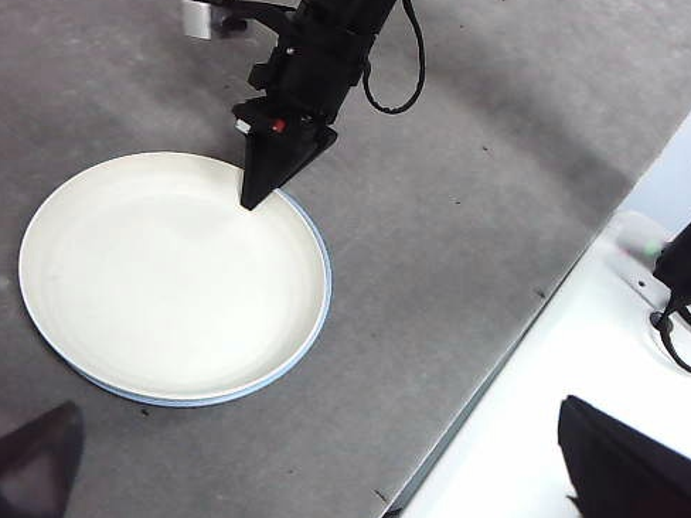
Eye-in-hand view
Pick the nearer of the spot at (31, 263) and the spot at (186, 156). Of the spot at (31, 263) and the spot at (186, 156), nearest the camera position is the spot at (31, 263).
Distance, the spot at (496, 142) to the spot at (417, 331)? Measured in 3D, the distance from the spot at (496, 142) to the spot at (417, 331) is 23.9cm.
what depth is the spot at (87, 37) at Measured from the camera, the spot at (87, 37) is 58.8cm away.
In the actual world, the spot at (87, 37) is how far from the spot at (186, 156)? The spot at (87, 37) and the spot at (186, 156) are 18.9cm apart.
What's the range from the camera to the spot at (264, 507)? From the viewpoint of this photo, the spot at (264, 507) is 39.1cm away.
